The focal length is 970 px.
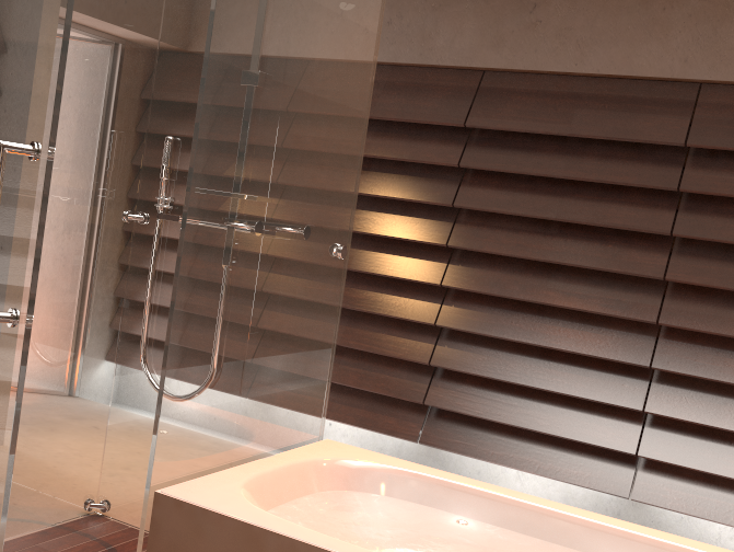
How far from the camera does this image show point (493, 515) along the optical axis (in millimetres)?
2821

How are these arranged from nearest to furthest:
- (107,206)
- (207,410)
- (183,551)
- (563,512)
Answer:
(183,551) → (207,410) → (563,512) → (107,206)

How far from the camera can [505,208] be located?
4.48 metres

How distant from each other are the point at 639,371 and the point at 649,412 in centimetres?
19

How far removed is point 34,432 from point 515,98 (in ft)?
8.60

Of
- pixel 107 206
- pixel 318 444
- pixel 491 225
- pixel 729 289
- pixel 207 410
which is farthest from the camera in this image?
pixel 491 225

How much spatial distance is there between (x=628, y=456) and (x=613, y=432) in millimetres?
131

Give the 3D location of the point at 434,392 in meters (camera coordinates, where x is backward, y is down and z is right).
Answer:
(-4.66, 0.55, 0.32)

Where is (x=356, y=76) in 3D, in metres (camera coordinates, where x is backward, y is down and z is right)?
(-2.98, -0.62, -0.03)

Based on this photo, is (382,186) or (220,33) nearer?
(220,33)

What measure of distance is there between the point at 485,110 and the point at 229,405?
242 cm

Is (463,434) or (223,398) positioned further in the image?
(463,434)

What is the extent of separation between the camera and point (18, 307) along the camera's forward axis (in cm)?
208

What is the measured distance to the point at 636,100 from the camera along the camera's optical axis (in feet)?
14.2

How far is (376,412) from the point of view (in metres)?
4.81

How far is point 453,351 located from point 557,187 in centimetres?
90

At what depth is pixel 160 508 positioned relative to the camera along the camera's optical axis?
2350 mm

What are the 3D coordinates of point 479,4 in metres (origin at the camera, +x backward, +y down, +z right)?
(-4.61, -1.29, 0.53)

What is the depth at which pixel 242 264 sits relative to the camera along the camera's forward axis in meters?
2.58

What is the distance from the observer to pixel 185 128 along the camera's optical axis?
340 cm

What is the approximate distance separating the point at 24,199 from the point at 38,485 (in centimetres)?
152

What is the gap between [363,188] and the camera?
4.80 m

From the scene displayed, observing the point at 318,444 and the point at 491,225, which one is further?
the point at 491,225
